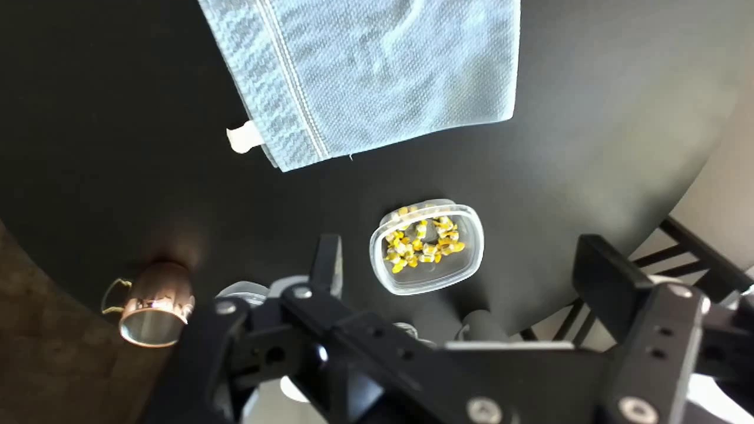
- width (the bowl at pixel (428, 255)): 18.9 centimetres
